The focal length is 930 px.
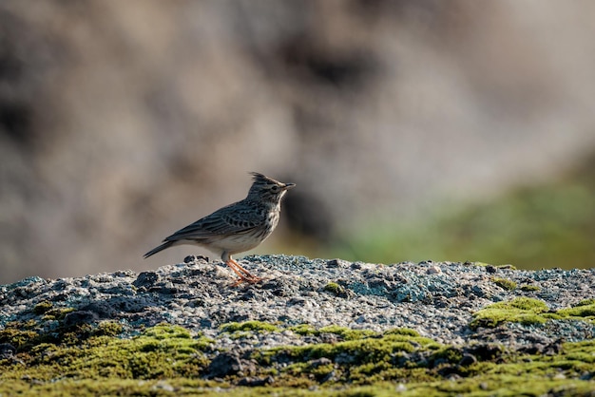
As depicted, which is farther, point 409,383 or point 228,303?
point 228,303

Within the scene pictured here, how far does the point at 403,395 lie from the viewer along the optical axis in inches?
359

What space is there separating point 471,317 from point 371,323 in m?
1.44

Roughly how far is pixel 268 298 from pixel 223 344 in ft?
7.04

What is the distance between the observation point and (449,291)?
46.5 ft

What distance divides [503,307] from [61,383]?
20.5ft

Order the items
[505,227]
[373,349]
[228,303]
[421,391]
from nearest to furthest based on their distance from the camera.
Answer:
[421,391] < [373,349] < [228,303] < [505,227]

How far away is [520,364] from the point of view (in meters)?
10.3

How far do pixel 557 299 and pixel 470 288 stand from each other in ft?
4.24

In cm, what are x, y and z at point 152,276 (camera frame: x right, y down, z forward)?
(-227, 123, 1452)

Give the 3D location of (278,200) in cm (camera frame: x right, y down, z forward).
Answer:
(-34, 4, 1719)

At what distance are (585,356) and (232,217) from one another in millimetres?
7678

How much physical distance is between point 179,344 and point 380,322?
2768mm

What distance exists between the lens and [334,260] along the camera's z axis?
16062 mm

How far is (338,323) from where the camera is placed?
12375mm

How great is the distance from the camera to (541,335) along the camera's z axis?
11.6 meters

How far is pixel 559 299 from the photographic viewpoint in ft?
45.7

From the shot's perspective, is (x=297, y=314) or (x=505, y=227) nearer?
(x=297, y=314)

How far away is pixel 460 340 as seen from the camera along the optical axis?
11648 millimetres

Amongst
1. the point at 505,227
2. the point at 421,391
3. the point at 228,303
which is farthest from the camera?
the point at 505,227

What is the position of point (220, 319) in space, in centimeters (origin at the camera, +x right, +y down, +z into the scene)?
(-105, 164, 1254)

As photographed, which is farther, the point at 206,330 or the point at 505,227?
the point at 505,227

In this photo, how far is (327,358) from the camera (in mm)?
10781
